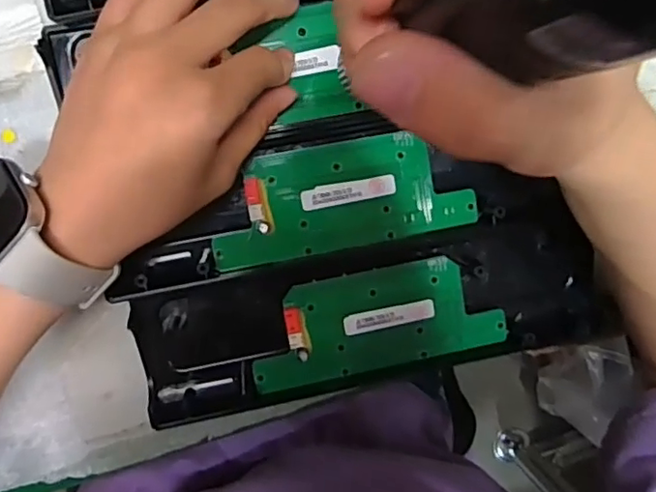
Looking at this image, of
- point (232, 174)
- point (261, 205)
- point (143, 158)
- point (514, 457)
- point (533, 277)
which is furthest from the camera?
point (514, 457)

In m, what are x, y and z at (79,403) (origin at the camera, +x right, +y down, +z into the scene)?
(-0.132, 0.084, 0.308)

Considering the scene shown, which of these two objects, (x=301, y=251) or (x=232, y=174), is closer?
(x=232, y=174)

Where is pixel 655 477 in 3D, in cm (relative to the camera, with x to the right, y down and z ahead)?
(14.6, 10.4, 27.1)

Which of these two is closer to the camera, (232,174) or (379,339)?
(232,174)

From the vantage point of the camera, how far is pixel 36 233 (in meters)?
0.216

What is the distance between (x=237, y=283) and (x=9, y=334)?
4.34 inches

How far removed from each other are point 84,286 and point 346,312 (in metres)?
0.132

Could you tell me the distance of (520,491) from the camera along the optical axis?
119.9 cm

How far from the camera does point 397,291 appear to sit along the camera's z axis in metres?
0.311

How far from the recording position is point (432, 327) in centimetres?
31.8

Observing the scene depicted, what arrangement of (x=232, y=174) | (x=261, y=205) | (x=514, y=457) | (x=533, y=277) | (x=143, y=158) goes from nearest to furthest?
(x=143, y=158), (x=232, y=174), (x=261, y=205), (x=533, y=277), (x=514, y=457)

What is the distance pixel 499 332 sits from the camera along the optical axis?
0.325 meters

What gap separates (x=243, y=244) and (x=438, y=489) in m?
0.158

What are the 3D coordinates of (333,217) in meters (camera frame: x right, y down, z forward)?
(0.003, -0.015, 0.302)

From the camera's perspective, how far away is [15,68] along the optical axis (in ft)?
0.914

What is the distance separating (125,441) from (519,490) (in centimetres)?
108.0

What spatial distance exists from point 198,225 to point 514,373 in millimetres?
1061

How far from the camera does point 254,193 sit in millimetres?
290

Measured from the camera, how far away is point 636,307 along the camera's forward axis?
0.893 ft

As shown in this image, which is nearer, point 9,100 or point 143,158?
point 143,158

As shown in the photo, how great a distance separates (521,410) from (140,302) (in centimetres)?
107.6

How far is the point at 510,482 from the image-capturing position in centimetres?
121.0
